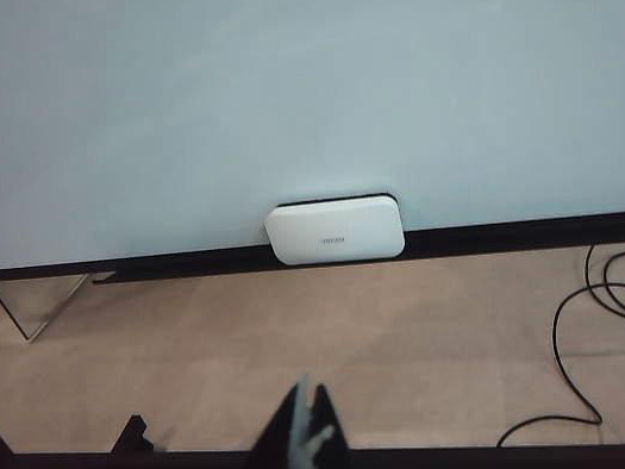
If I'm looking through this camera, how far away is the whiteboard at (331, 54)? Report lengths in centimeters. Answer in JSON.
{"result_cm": 44.3}
